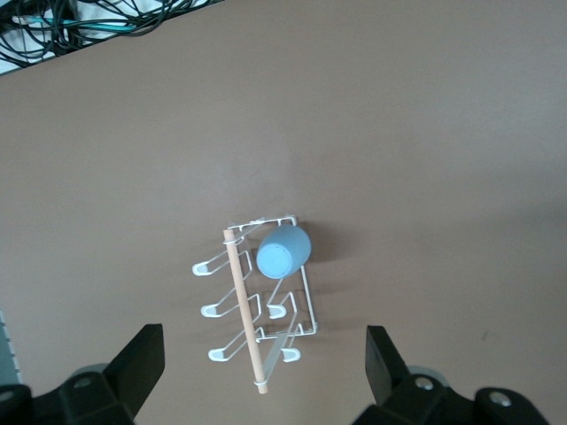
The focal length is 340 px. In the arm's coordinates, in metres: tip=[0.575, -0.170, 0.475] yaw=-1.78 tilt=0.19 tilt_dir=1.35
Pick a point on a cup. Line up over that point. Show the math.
Cup: at (283, 251)
Spot straight below the gripper: (331, 227)
Offset right in the image ≈ -0.056 m
Offset up in the image ≈ -0.015 m
Image right, in the arm's axes = (cos(yaw), sin(yaw)) = (cos(-1.78), sin(-1.78)) = (-0.208, -0.978)
Image up, in the arm's axes = (-sin(yaw), cos(yaw)) = (0.978, -0.208)
Move = offset right × image right + offset up × image up = -0.056 × (-0.208, -0.978) + (-0.015) × (0.978, -0.208) = (-0.003, 0.058) m
New position = tip + move = (0.575, -0.170) + (-0.003, 0.058) = (0.572, -0.112) m
Length of the move = √((-0.003)² + 0.058²) = 0.058 m
Already lined up (within 0.02 m)? 0.058 ≥ 0.02, so no
